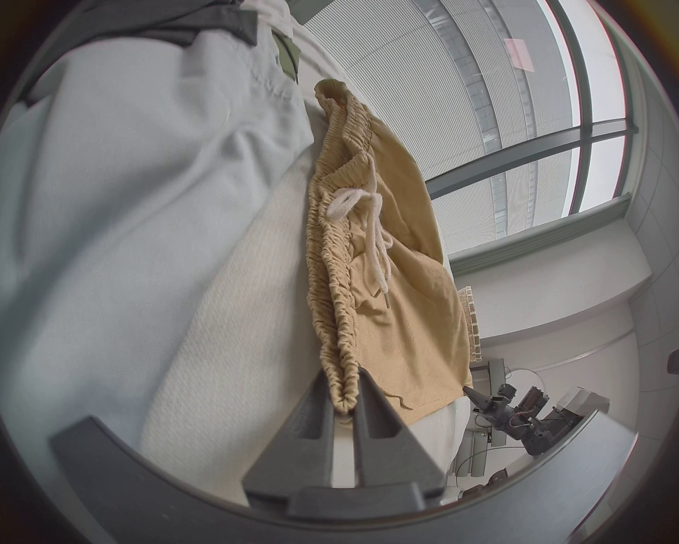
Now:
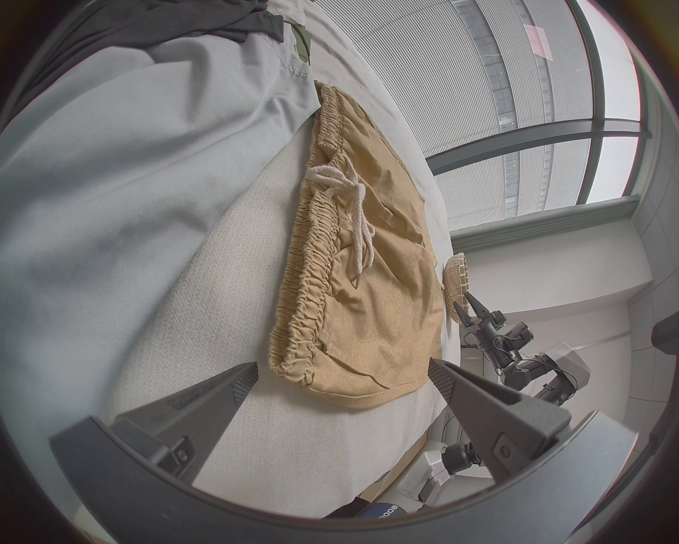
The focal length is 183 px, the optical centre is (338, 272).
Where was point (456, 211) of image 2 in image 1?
[449, 236]
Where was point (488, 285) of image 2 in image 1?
[488, 306]
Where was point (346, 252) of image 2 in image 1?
moved
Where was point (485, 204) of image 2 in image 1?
[477, 226]
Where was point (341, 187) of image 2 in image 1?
moved
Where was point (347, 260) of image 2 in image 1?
moved
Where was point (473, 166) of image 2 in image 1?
[463, 190]
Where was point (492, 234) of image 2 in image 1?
[487, 255]
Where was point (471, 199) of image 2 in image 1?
[464, 222]
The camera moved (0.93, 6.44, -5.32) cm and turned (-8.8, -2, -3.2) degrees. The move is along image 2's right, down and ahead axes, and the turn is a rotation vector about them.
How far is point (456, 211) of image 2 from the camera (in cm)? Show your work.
Same point in image 1: (449, 236)
Lens distortion: too large to triangulate
Depth by eye ≈ 151.6 cm
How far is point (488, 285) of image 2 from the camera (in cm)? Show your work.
Same point in image 1: (488, 306)
Lens distortion: too large to triangulate
Depth by eye ≈ 161.2 cm
